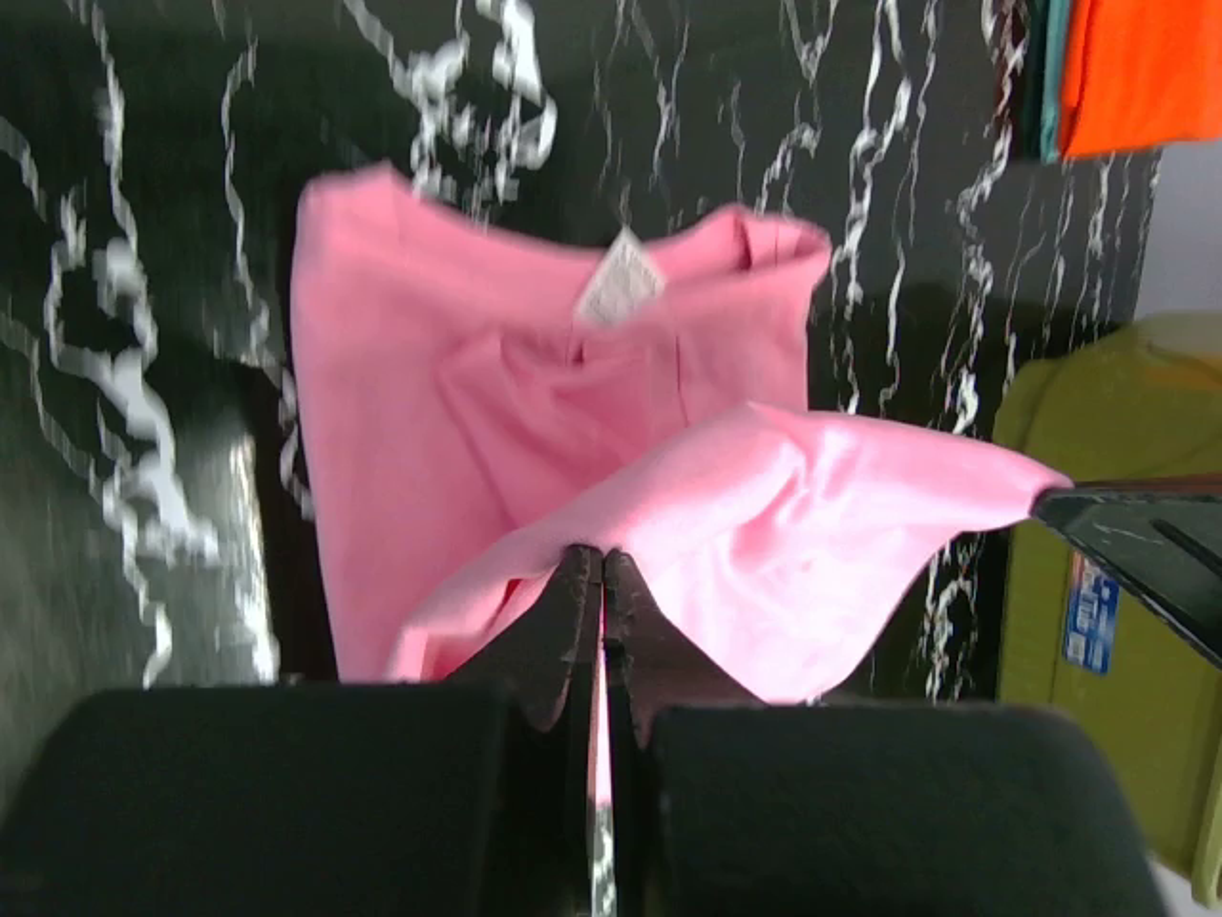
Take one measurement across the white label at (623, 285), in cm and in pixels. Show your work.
Real size: about 2.3 cm
Edges: (597, 269), (646, 299)
Size in the image = sqrt((646 - 597)^2 + (299 - 269)^2) = 57 px
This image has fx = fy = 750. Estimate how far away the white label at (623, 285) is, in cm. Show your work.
Depth = focal length * real size / size in the image = 750 * 2.3 / 57 = 30.3 cm
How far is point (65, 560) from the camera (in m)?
0.200
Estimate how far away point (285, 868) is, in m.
0.030
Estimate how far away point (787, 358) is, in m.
0.334
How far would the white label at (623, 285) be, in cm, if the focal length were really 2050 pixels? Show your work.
Depth = focal length * real size / size in the image = 2050 * 2.3 / 57 = 82.7 cm
